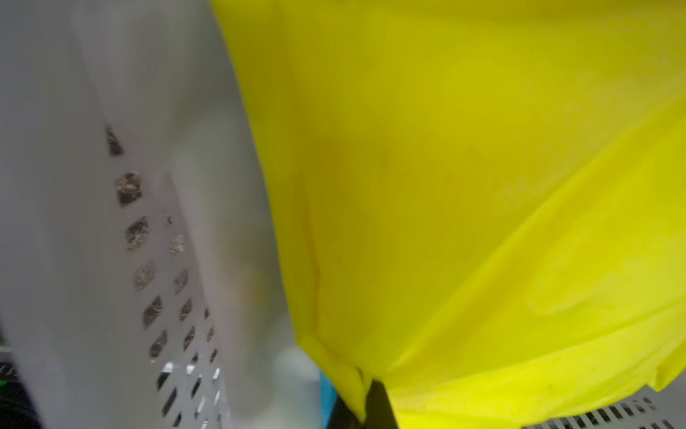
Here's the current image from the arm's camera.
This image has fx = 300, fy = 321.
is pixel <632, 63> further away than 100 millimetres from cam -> no
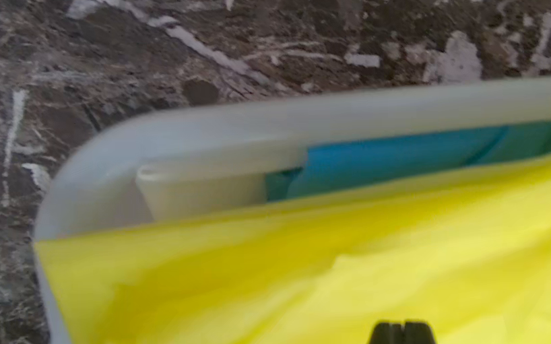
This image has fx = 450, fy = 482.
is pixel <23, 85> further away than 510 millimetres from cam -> no
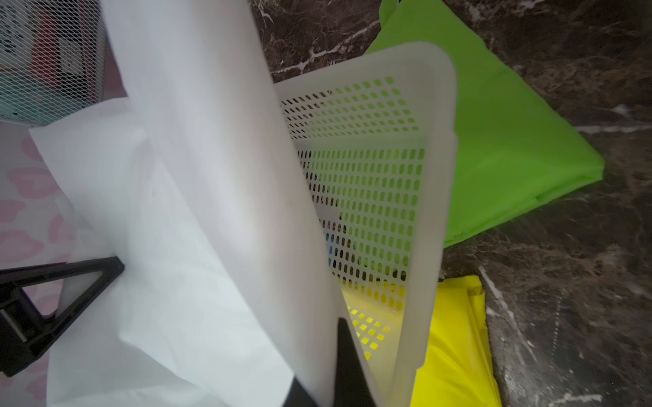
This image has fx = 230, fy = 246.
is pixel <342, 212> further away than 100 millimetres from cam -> yes
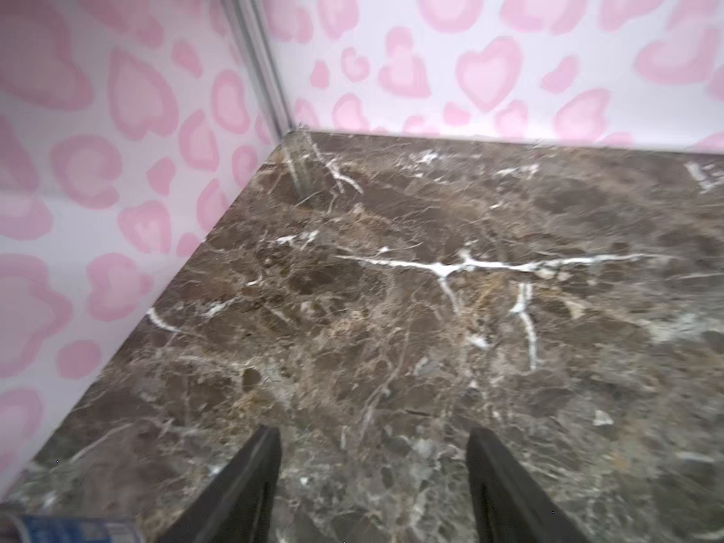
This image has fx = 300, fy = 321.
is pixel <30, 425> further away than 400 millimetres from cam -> no
